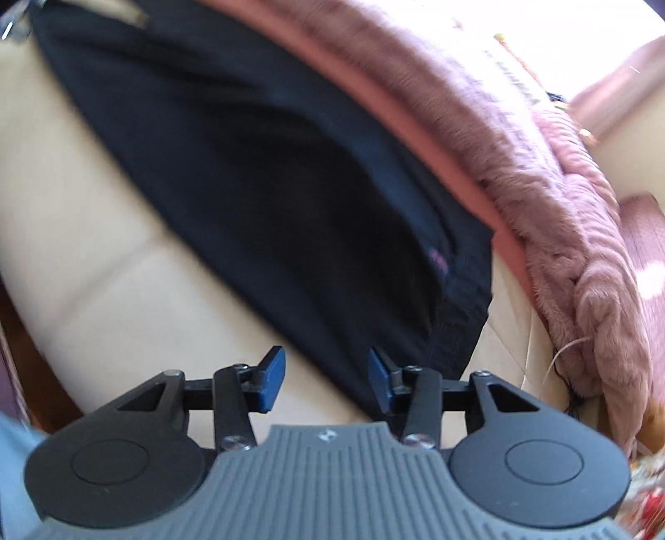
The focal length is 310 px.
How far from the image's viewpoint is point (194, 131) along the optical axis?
0.25m

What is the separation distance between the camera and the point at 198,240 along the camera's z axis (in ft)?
0.71

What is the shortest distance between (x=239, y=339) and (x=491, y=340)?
0.30 metres

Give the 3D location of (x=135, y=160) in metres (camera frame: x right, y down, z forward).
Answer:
(-0.169, -0.103, 0.214)

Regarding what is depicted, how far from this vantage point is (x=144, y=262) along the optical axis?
0.638ft

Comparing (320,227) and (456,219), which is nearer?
(320,227)

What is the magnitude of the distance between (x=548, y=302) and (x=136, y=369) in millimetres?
574

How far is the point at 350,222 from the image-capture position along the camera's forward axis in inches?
10.95

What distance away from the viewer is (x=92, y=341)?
0.15 meters

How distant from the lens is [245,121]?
0.27 m

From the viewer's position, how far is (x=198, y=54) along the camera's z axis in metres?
0.28

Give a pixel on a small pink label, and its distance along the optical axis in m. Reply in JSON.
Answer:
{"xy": [436, 257], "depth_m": 0.310}

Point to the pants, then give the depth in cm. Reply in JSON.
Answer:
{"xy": [270, 187], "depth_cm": 26.3}

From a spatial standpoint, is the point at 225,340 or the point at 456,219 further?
the point at 456,219

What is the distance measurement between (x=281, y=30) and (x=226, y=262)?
482 millimetres

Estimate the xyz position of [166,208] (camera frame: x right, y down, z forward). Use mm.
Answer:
(-129, -56, 213)

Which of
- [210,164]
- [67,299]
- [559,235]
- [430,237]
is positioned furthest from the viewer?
[559,235]

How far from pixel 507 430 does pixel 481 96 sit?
88.9cm

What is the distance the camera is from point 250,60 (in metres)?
0.34
